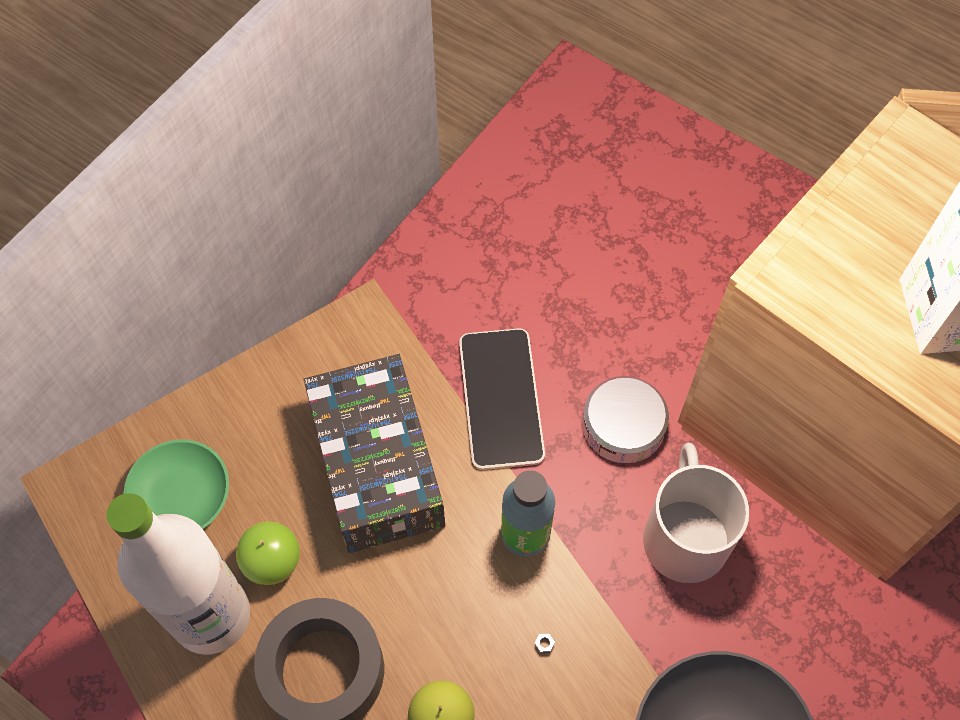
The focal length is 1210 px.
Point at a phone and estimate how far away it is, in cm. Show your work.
Pixel: (501, 399)
Opposite edges: (466, 402), (536, 395)
Span in the image = √((536 − 466)² + (402 − 395)²) = 70 px
Actual span ≈ 7.2 cm
Distance = focal length × actual span / span in the image = 1210 × 7.2 / 70 = 124.5 cm
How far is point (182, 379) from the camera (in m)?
1.592
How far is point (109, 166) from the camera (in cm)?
121.4
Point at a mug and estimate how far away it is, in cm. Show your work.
Pixel: (695, 520)
Opposite edges: (665, 575), (723, 471)
Span in the image = √((723 − 665)² + (575 − 471)²) = 119 px
Actual span ≈ 11.8 cm
Distance = focal length × actual span / span in the image = 1210 × 11.8 / 119 = 120.0 cm
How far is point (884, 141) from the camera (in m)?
1.037
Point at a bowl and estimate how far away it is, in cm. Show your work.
Pixel: (181, 480)
Opposite edges: (133, 466), (227, 492)
Span in the image = √((227 − 133)² + (492 − 466)²) = 98 px
Actual span ≈ 9.9 cm
Distance = focal length × actual span / span in the image = 1210 × 9.9 / 98 = 122.2 cm
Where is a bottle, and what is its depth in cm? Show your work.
Pixel: (178, 576)
Opposite edges: (141, 604), (207, 538)
Span in the image = √((207 − 141)² + (604 − 538)²) = 93 px
Actual span ≈ 7.3 cm
Distance = focal length × actual span / span in the image = 1210 × 7.3 / 93 = 95.0 cm
